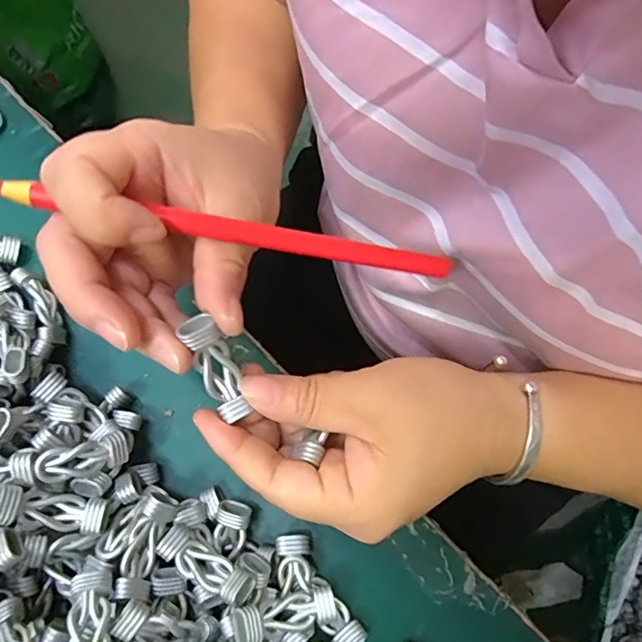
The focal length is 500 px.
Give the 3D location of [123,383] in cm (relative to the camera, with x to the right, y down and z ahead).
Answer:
(-10.3, 3.4, 25.7)

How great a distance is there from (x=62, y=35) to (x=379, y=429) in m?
1.115

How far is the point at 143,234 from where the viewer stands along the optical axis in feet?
0.582

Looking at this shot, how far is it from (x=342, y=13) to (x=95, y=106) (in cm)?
108.6

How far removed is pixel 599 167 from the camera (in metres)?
0.182

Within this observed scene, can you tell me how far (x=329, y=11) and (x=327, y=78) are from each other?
0.085 ft

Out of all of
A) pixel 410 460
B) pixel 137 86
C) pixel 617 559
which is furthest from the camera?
pixel 137 86

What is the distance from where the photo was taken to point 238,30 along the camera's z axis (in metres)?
0.284

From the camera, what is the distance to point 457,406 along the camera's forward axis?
18.3 cm

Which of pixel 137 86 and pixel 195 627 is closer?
pixel 195 627

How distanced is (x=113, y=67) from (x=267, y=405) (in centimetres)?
120.2

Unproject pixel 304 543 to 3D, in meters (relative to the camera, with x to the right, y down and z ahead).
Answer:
(-0.008, 0.102, 0.219)

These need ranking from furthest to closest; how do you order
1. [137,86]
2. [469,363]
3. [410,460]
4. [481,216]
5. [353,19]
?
[137,86] > [469,363] > [481,216] > [353,19] > [410,460]

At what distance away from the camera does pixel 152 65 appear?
3.906 ft

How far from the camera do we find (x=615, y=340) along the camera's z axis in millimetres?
204

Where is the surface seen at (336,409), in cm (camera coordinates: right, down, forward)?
(0.6, 3.4, 18.6)

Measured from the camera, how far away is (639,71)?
162 millimetres

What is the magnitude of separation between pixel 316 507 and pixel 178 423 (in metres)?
0.103

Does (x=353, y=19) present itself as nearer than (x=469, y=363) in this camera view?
Yes

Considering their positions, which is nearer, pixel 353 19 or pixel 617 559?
pixel 353 19

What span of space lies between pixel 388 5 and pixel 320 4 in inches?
1.21

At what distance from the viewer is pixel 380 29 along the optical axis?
0.697 ft

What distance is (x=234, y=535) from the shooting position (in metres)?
0.222
